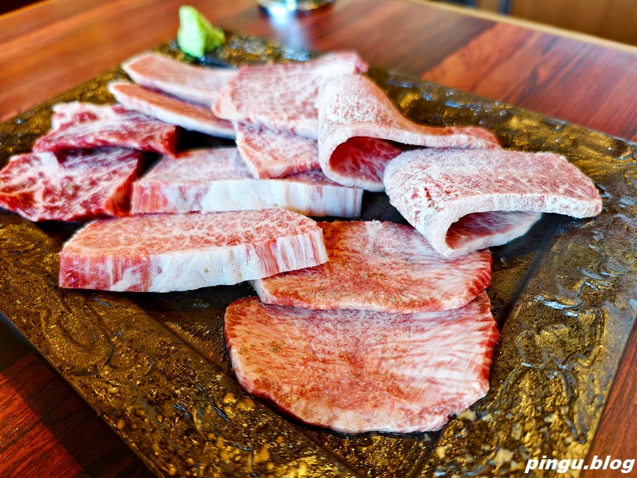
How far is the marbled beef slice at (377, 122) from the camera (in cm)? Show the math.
Endpoints: (337, 77), (497, 147)
True size: about 8.7 cm
Size in pixels = sqrt((497 - 337)^2 + (147 - 77)^2) = 175 px
Focal length: about 420 px
Distance from the camera = focal length * true size / size in pixels = 420 * 8.7 / 175 = 20.9 cm
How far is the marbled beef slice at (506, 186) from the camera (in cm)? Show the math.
Endpoints: (399, 213), (570, 163)
True size: about 7.6 cm
Size in pixels = sqrt((570 - 399)^2 + (213 - 163)^2) = 178 px
Distance from the camera = focal length * true size / size in pixels = 420 * 7.6 / 178 = 17.9 cm
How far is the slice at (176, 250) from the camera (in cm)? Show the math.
Endpoints: (59, 257), (324, 245)
True size: about 11.2 cm
Size in pixels = sqrt((324 - 59)^2 + (257 - 245)^2) = 265 px
Distance from the camera = focal length * true size / size in pixels = 420 * 11.2 / 265 = 17.8 cm
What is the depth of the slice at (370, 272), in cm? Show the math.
Endpoints: (251, 281), (482, 290)
True size: about 9.7 cm
Size in pixels = sqrt((482 - 251)^2 + (290 - 281)^2) = 231 px
Distance from the camera = focal length * true size / size in pixels = 420 * 9.7 / 231 = 17.6 cm
